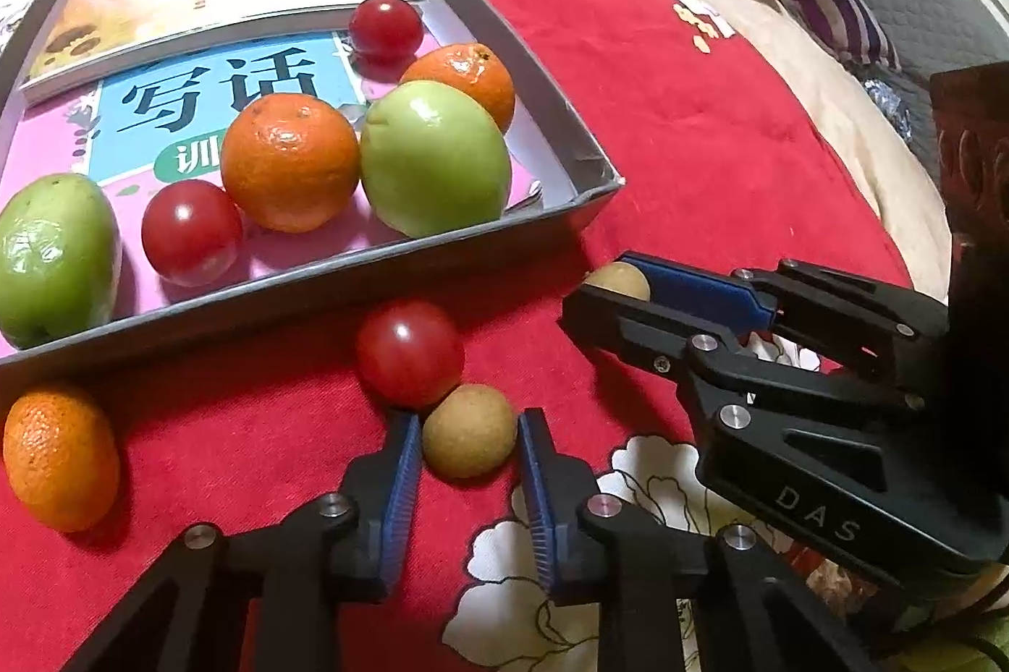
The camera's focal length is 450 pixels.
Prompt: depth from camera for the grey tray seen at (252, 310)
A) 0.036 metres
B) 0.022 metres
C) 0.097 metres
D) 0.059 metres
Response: C)

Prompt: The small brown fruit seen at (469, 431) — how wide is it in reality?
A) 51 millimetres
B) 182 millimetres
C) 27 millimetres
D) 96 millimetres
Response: C)

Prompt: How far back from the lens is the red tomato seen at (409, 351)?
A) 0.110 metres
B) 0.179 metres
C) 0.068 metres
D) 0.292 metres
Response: A)

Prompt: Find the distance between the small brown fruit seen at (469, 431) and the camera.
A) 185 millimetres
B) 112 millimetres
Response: B)

